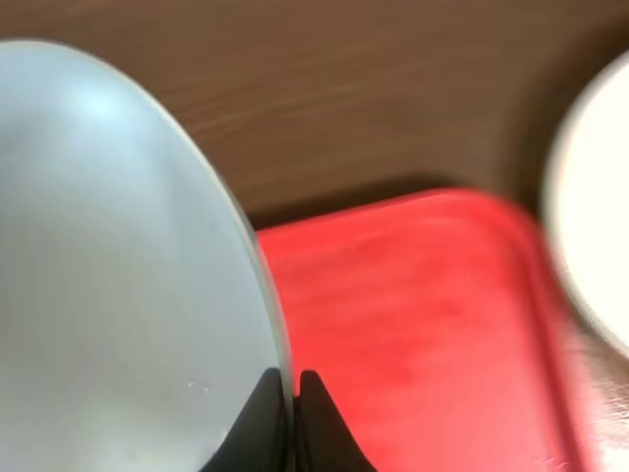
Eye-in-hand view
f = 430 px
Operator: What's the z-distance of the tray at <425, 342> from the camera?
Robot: 0.243 m
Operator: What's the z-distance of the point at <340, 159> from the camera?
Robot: 0.252 m
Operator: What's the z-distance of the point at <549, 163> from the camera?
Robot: 0.247 m
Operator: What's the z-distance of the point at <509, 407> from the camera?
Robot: 0.239 m
